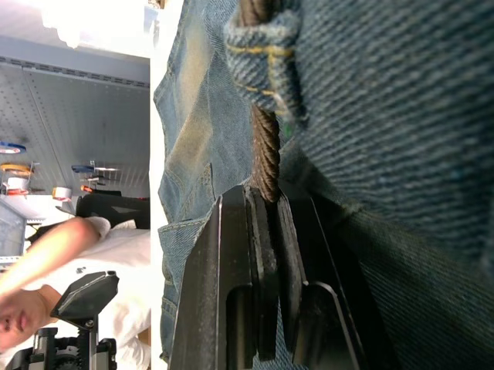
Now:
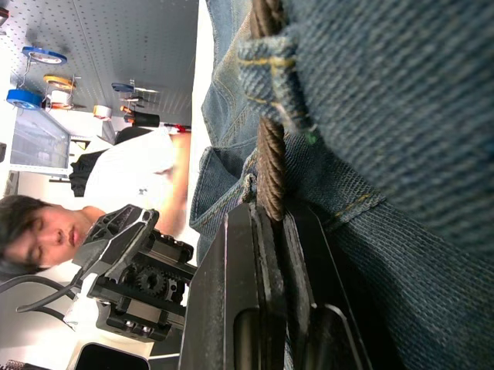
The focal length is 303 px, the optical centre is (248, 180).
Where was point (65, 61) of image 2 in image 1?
[24, 150]
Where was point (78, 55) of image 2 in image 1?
[37, 143]
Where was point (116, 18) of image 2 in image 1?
[76, 109]
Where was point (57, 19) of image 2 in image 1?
[18, 114]
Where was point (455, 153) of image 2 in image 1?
on the gripper
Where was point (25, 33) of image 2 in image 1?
out of view
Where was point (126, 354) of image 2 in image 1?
out of view
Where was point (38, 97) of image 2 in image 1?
out of view
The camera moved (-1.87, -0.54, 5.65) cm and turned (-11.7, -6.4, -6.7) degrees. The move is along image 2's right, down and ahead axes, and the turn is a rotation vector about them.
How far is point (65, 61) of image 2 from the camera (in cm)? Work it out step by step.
Same point in image 1: (24, 150)
Lens distortion: small
Corrected for the turn = (24, 150) rotated by (11.7, 6.4, 6.7) degrees = (72, 66)
Shift in x = 72 − 65 = 7 px, too small to triangulate
Depth ≈ 85.6 cm
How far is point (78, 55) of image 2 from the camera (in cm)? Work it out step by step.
Same point in image 1: (37, 143)
Lens distortion: small
Corrected for the turn = (37, 143) rotated by (11.7, 6.4, 6.7) degrees = (83, 60)
Shift in x = 83 − 78 = 5 px, too small to triangulate
Depth ≈ 83.3 cm
